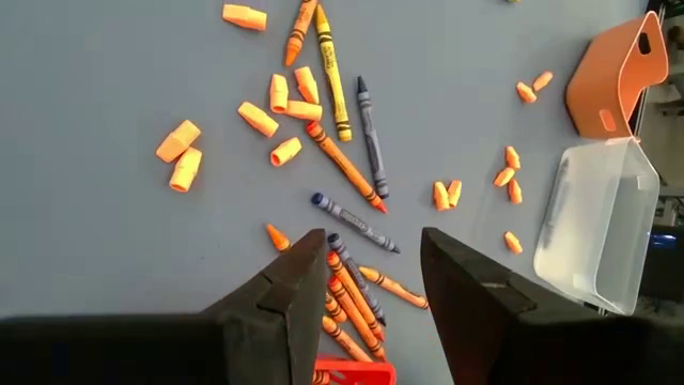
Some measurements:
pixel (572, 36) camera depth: 0.44m
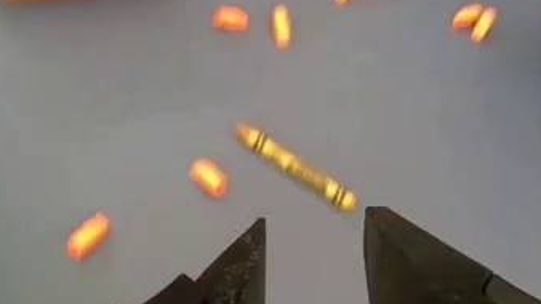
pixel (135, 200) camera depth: 0.31m
